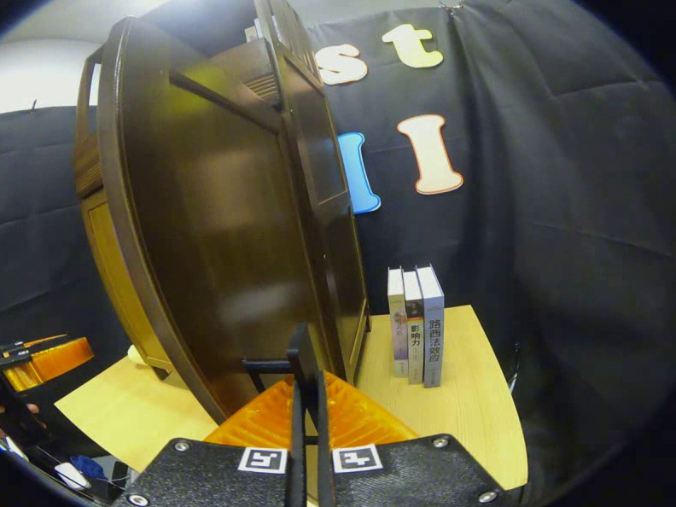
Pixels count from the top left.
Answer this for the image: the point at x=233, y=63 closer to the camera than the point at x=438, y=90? Yes.
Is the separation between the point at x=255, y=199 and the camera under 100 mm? No.
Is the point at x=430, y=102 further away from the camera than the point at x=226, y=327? Yes.
